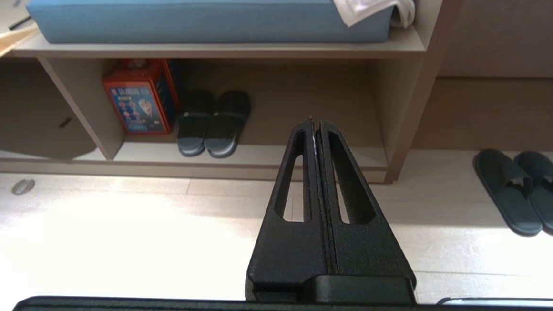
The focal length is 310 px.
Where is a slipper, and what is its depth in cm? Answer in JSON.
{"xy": [506, 180], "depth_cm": 84.2}
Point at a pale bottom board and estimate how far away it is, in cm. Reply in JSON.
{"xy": [101, 236], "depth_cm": 80.3}
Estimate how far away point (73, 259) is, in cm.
76.4
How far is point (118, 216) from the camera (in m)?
0.843
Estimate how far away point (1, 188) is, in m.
0.913
